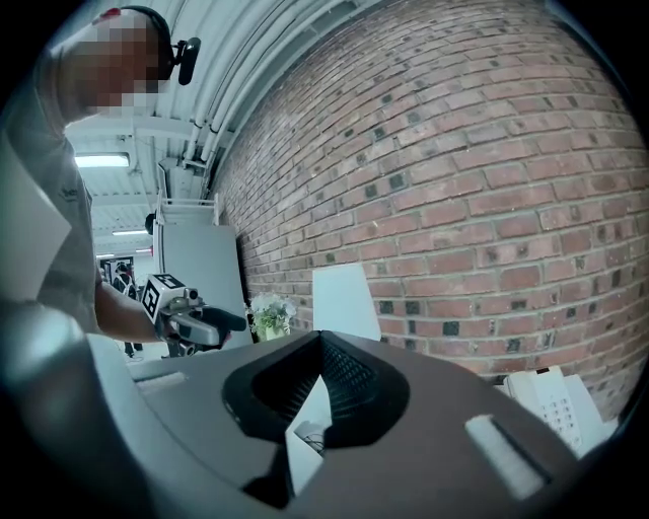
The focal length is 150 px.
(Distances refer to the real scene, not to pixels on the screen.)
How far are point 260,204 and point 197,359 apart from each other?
3.208ft

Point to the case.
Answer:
(309, 438)

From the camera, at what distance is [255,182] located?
921mm

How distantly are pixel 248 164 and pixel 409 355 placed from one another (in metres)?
1.337

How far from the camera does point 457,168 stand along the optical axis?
272 millimetres

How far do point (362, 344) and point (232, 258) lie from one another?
1.147 m

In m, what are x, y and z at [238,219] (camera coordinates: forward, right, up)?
(1.154, -0.708, 0.306)

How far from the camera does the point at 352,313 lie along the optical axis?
0.289 metres

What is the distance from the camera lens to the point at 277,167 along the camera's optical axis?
0.740m

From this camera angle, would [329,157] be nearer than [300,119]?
Yes

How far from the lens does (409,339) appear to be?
387 mm

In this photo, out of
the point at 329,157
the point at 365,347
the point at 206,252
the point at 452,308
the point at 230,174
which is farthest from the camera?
the point at 230,174

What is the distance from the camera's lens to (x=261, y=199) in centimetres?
87.6

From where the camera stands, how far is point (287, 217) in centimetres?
70.7

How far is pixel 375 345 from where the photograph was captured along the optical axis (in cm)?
8.3

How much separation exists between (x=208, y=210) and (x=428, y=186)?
189.6 centimetres

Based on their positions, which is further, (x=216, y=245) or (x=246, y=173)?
(x=246, y=173)

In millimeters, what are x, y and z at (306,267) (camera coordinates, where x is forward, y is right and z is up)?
(647, -76, -45)
